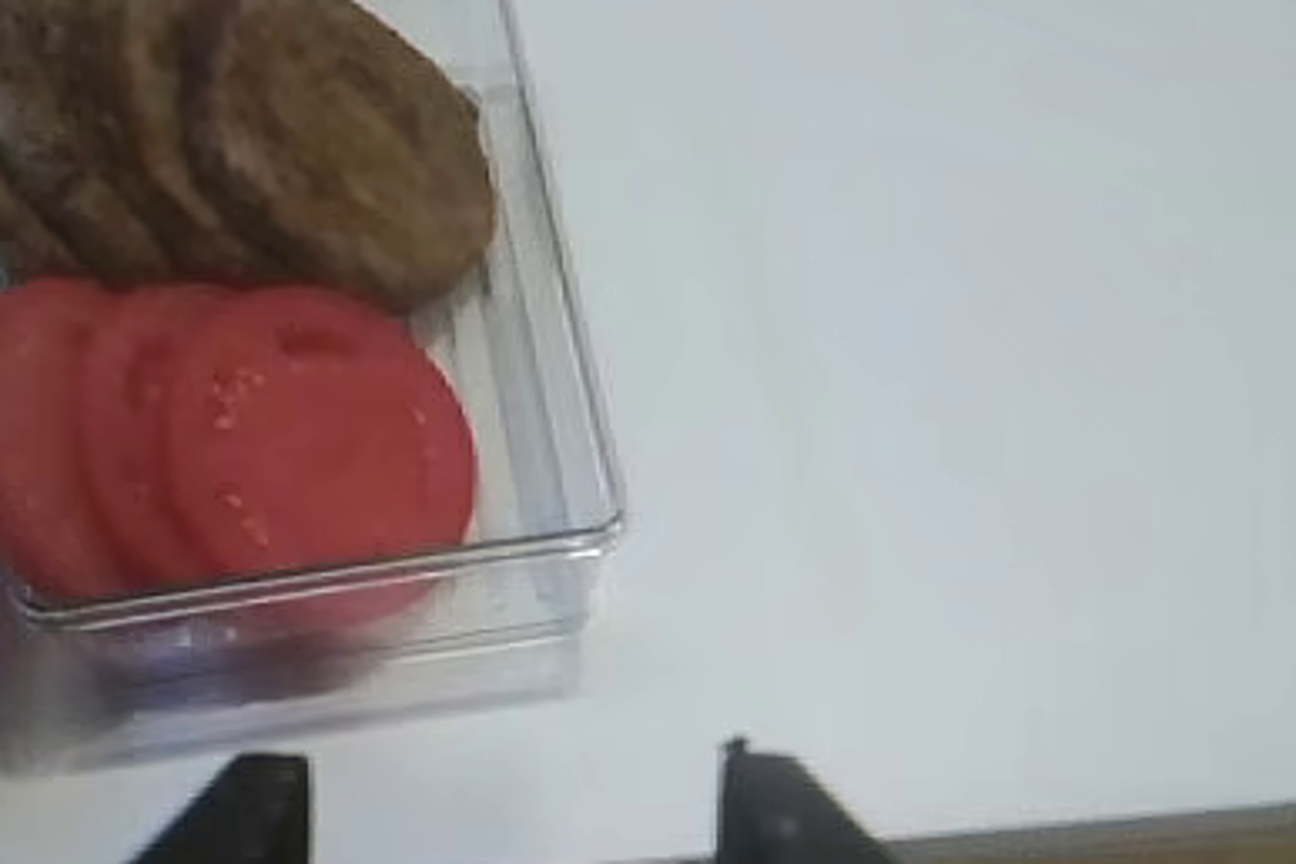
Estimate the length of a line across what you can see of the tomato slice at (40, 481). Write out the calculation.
Actual size ≈ 6.9 cm
Edges: (29, 287), (47, 594)
Size in the image = sqrt((47 - 29)^2 + (594 - 287)^2) = 308 px
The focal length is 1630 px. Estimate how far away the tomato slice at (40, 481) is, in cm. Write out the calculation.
Depth = focal length * actual size / size in the image = 1630 * 6.9 / 308 = 36.5 cm
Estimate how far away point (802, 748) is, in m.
0.381
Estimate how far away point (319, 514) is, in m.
0.375
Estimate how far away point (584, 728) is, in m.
0.383
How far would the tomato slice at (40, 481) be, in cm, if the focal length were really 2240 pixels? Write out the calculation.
Depth = focal length * actual size / size in the image = 2240 * 6.9 / 308 = 50.2 cm
